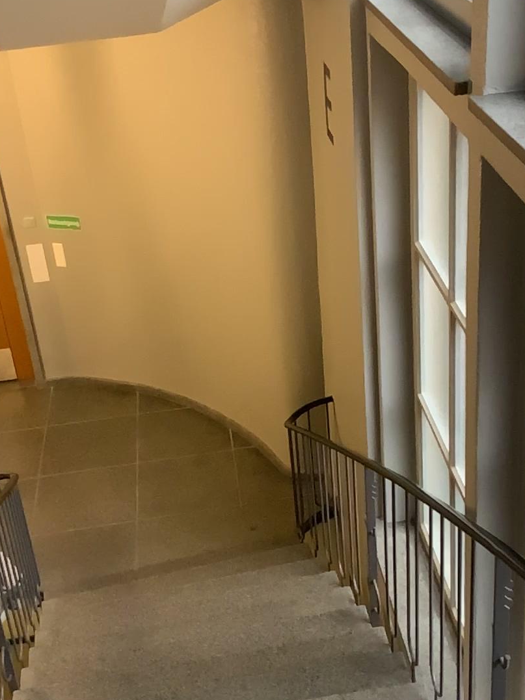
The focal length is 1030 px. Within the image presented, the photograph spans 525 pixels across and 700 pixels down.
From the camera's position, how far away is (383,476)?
439 cm

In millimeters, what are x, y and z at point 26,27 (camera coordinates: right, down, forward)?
(-1038, -1427, 4576)

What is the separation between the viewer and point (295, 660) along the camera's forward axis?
4.39 m

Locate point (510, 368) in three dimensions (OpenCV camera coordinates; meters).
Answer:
(0.79, 0.06, 3.29)

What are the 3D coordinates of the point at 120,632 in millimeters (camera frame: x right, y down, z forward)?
(-675, 1339, 4989)

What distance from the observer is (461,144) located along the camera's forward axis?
3.10 m

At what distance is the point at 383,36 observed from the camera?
4.14m

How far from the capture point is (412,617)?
4.05 metres

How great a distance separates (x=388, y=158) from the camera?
15.4 feet

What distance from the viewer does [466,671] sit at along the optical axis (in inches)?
125

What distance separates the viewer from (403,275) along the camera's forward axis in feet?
15.5

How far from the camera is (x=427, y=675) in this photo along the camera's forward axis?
12.2ft
